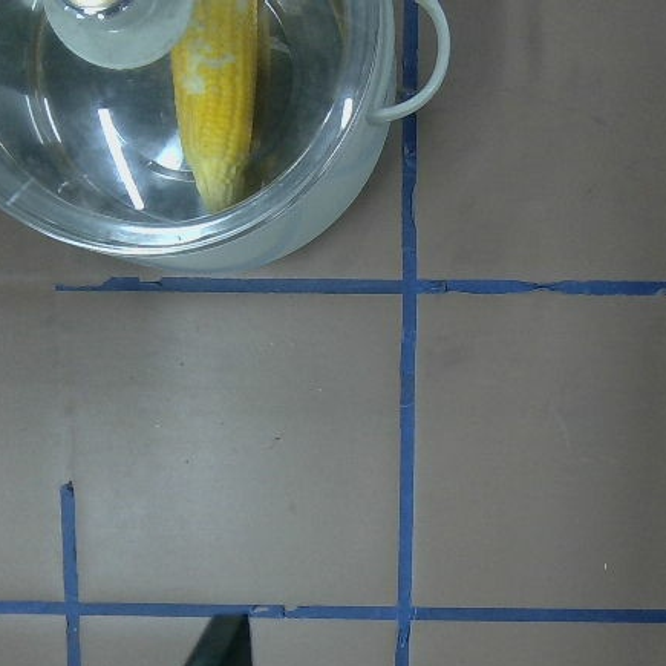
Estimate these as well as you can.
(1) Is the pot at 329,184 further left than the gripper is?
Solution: yes
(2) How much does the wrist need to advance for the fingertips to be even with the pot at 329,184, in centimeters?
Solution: 24.5 centimeters
